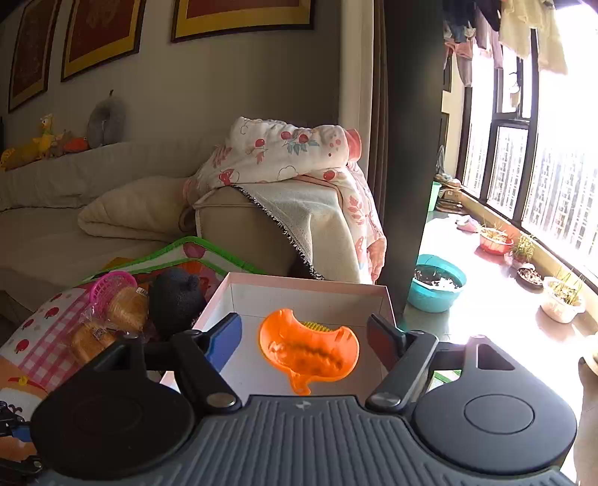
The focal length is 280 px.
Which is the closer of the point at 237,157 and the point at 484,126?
the point at 237,157

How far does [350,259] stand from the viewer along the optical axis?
45.6cm

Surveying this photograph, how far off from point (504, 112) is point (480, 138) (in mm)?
608

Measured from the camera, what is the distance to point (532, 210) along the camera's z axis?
6.073ft

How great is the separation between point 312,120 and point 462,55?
228.7 cm

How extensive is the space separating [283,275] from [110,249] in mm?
541

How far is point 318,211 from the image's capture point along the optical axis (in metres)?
0.41

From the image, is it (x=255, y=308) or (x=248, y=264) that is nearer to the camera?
(x=255, y=308)

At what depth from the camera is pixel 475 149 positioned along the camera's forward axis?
2749mm

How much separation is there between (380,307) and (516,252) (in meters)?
2.04

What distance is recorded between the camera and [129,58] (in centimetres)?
100.0

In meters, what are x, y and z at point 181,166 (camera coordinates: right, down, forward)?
(-0.490, -0.345, 1.014)

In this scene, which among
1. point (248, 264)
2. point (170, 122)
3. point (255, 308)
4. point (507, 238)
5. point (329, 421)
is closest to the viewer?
point (329, 421)

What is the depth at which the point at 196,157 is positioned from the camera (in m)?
1.00

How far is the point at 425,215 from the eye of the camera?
0.99m

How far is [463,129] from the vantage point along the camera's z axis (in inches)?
114.37

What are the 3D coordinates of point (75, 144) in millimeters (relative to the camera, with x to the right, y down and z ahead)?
(-1283, -607, 1086)

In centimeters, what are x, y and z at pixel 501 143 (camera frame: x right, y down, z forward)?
(207.8, -113.9, 221.7)

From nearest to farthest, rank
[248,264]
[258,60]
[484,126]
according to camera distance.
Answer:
[248,264] < [258,60] < [484,126]

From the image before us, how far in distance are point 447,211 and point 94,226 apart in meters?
3.09

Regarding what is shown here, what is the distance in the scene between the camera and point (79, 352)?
8.71 inches

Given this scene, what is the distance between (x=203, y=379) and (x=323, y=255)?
0.37 m

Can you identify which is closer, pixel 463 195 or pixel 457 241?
pixel 457 241
